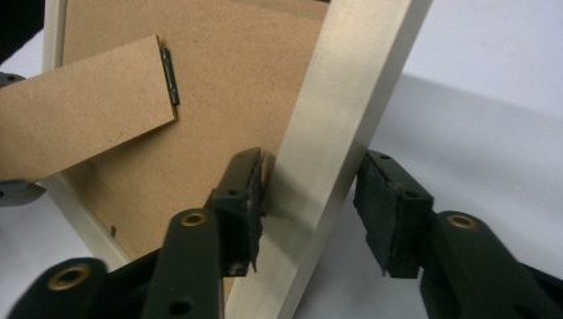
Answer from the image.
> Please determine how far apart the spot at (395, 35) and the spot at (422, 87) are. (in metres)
Best guess: 0.138 metres.
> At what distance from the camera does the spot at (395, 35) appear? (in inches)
Roughly 3.0 inches from the viewpoint.
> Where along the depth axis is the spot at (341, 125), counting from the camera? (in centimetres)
I'd say 8.5 centimetres.
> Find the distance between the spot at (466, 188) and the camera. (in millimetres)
Approximately 158 millimetres.
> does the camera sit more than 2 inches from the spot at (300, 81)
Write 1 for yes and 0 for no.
1
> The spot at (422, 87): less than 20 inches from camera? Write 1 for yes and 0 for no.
1
